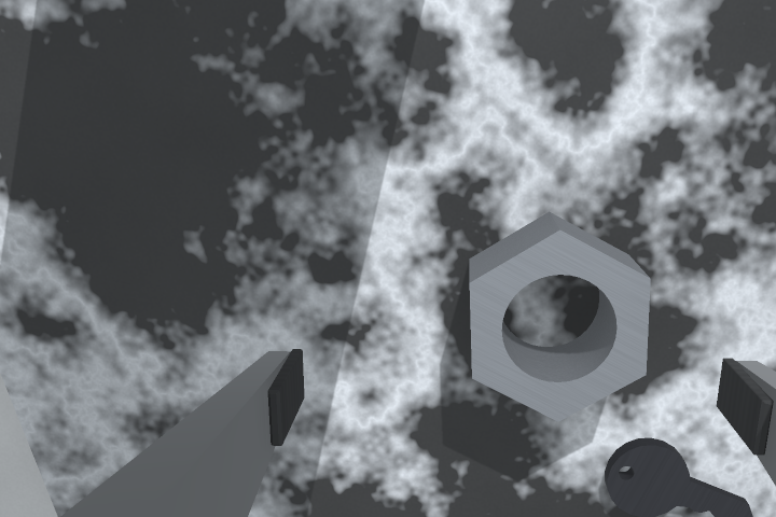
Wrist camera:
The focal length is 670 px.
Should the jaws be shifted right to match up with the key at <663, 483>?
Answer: yes
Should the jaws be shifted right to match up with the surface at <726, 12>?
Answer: yes
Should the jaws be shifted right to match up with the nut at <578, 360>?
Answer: yes
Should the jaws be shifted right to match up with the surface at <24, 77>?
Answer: no
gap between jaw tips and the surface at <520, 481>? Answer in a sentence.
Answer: Right now, the surface at <520, 481> is 8.0 cm from the gripper tips.
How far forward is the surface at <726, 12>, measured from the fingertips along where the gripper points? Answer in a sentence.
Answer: Moving straight along its axis, the tool tip reaches the level of the surface at <726, 12> after 5.6 cm.
